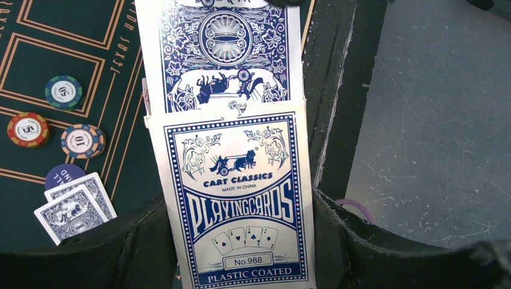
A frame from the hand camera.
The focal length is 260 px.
Suppose someone exchanges the positions of the blue disc seen at (62, 177) and the protruding card seen at (223, 54); where would the protruding card seen at (223, 54) sit relative to the blue disc seen at (62, 177) in the photo, right or left?
left

To make the blue disc seen at (62, 177) as far from the camera as the protruding card seen at (223, 54), which way would the blue disc seen at (62, 177) need to move, away from the camera or toward the camera?
toward the camera

To back away from the blue disc seen at (62, 177), should the gripper move toward the right or left side of the image?
right

If a gradient fades the image to black at its bottom edge, which of the protruding card seen at (223, 54) or the blue disc seen at (62, 177) would be dimmed more?
the blue disc

